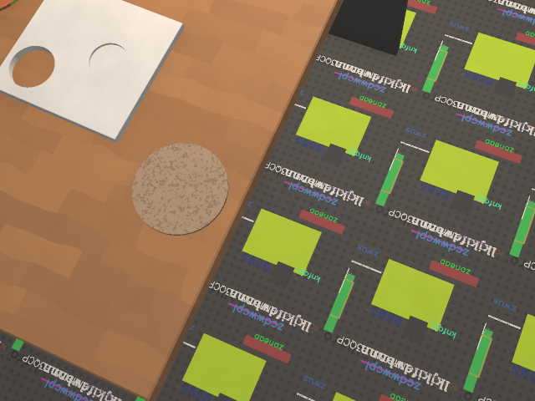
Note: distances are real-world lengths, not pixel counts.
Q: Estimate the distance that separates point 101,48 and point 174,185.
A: 193 millimetres
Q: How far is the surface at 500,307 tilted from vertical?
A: 90°
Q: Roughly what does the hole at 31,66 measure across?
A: 55 millimetres
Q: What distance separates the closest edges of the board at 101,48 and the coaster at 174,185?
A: 41 millimetres
